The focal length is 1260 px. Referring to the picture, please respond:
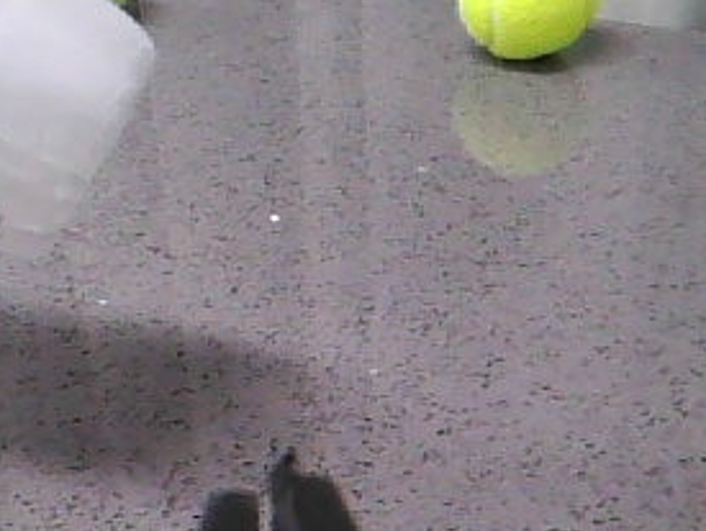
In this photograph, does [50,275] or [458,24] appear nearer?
[50,275]

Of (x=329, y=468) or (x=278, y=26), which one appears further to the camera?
(x=278, y=26)

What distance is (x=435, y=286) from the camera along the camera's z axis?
0.469 metres

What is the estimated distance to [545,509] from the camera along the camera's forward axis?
0.369 m

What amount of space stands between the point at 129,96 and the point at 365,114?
1.005ft

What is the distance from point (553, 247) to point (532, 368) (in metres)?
0.079

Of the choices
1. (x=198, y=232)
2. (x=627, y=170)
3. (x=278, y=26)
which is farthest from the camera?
(x=278, y=26)

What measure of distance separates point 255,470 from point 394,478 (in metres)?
0.042

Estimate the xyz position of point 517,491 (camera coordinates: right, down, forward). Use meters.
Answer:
(0.047, 0.066, 0.375)

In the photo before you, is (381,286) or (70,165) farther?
(381,286)

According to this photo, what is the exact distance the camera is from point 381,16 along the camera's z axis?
27.71 inches

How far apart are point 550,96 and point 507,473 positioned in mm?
274

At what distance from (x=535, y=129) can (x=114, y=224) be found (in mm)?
198

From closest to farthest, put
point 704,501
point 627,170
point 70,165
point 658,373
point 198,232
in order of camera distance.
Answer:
point 70,165, point 704,501, point 658,373, point 198,232, point 627,170

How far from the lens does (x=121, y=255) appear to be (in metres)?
0.487

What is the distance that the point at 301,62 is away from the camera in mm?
649

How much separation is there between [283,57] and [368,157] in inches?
4.83

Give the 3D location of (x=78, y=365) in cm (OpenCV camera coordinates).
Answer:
(-9.4, 3.4, 42.7)

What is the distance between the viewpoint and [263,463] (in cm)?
38.5

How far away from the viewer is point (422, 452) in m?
0.389

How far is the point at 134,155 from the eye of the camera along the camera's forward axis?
1.847 ft

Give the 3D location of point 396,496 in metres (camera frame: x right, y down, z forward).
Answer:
(0.012, 0.067, 0.373)

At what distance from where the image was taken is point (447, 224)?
0.507 metres
